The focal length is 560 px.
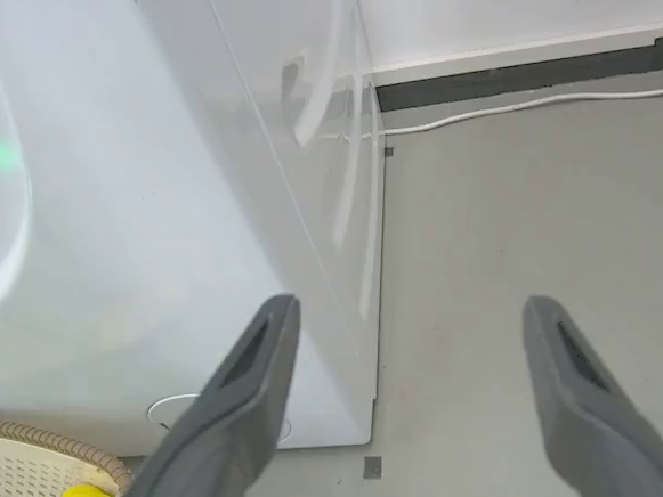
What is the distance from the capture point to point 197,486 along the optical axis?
0.230 ft

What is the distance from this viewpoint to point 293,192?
0.35 meters

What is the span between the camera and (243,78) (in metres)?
0.29

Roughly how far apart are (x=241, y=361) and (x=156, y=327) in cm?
27.9

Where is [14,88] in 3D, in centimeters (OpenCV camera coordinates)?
(-12.4, -6.2, 23.5)

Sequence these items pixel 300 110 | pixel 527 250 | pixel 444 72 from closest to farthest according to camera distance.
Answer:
1. pixel 300 110
2. pixel 527 250
3. pixel 444 72

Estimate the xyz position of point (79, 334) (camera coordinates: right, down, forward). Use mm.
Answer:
(-159, 55, 368)

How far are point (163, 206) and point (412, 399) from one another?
340 mm

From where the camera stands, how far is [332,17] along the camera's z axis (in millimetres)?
539

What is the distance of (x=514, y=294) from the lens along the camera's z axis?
0.58m

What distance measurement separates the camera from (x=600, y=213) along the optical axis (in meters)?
0.61

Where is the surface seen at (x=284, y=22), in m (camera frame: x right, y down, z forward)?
(-0.030, -0.146, 0.374)

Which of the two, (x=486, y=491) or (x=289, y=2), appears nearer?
(x=289, y=2)

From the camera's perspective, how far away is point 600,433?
7.5 cm

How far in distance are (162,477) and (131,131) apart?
0.655 feet

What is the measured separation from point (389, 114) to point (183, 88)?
2.125 ft

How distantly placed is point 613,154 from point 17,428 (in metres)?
0.68

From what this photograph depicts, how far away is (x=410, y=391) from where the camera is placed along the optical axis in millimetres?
536

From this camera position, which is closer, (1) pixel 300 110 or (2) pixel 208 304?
(2) pixel 208 304

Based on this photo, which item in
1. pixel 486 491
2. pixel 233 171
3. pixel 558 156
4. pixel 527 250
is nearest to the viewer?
pixel 233 171

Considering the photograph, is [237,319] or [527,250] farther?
[527,250]

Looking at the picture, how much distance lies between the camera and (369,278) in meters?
0.56

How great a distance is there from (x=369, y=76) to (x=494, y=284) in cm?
32.5
